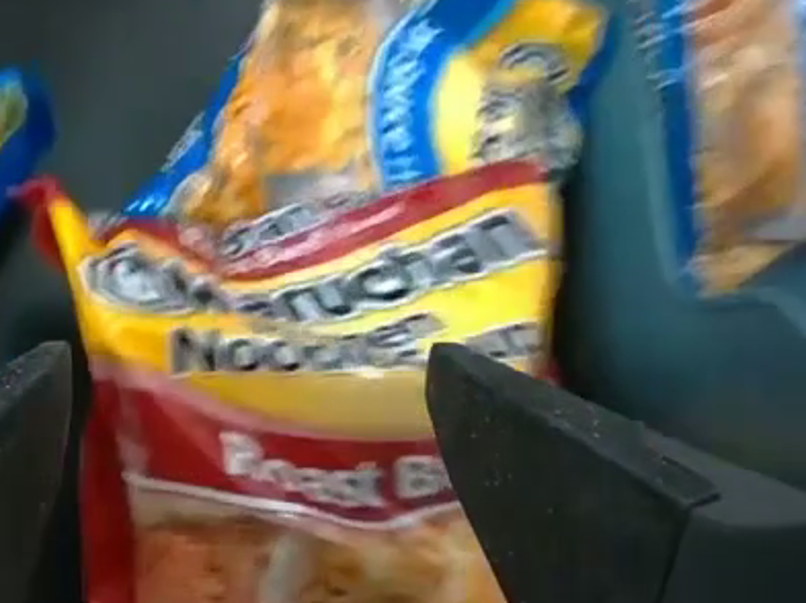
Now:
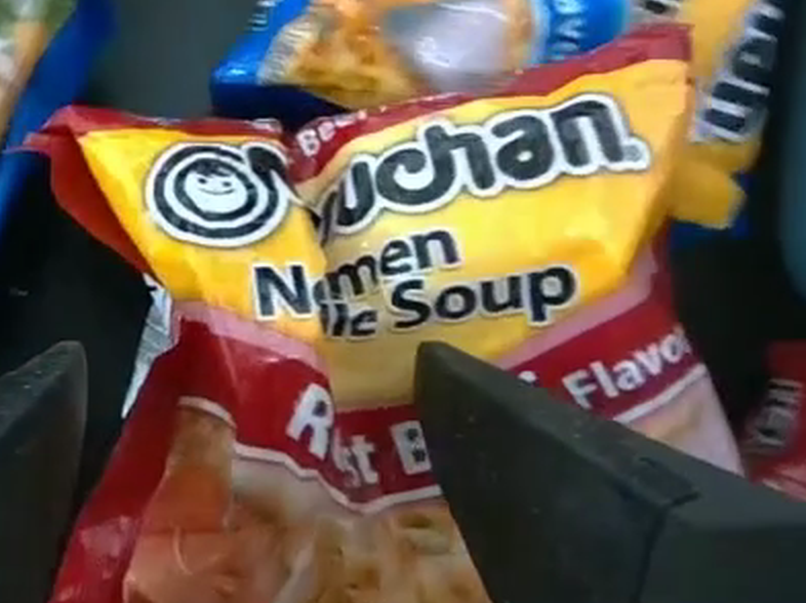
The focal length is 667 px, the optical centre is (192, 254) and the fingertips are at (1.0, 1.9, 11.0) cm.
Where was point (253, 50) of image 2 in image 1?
[161, 190]
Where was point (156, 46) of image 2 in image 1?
[80, 170]
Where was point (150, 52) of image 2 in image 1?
[74, 174]
